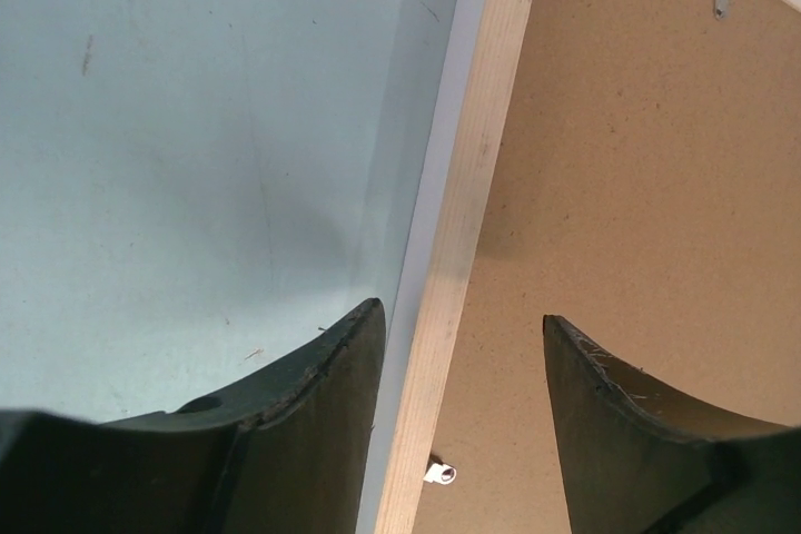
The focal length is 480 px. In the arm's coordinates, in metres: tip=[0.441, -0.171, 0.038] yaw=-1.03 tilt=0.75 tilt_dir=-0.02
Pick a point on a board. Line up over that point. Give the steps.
Board: at (682, 201)
Spot straight below the gripper: (442, 310)
Offset right in the image ≈ 0.111 m
Offset up in the image ≈ 0.030 m
Image right, in the arm's axes = (cos(yaw), sin(yaw)) = (cos(-1.03), sin(-1.03)) = (0.515, -0.857)
Image up, in the arm's axes = (-sin(yaw), cos(yaw)) = (0.857, 0.515)
Move = offset right · image right + offset up · image up = 0.111 · (0.515, -0.857) + 0.030 · (0.857, 0.515) = (0.083, -0.080) m
Target = tip + move = (0.441, -0.171) + (0.083, -0.080) = (0.524, -0.251) m
Length of the move = √(0.083² + (-0.080)²) = 0.115 m
Already lined up (within 0.02 m)? 0.115 ≥ 0.02, so no
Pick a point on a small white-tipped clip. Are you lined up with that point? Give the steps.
Small white-tipped clip: at (442, 474)
Spot straight below the gripper: (442, 310)
Offset right in the image ≈ 0.000 m
Offset up in the image ≈ -0.069 m
Image right, in the arm's axes = (cos(yaw), sin(yaw)) = (cos(-1.03), sin(-1.03)) = (0.515, -0.857)
Image up, in the arm's axes = (-sin(yaw), cos(yaw)) = (0.857, 0.515)
Move = offset right · image right + offset up · image up = 0.000 · (0.515, -0.857) + (-0.069) · (0.857, 0.515) = (-0.059, -0.036) m
Target = tip + move = (0.441, -0.171) + (-0.059, -0.036) = (0.382, -0.207) m
Length of the move = √((-0.059)² + (-0.036)²) = 0.069 m
Lined up (within 0.02 m)? 0.069 ≥ 0.02, so no
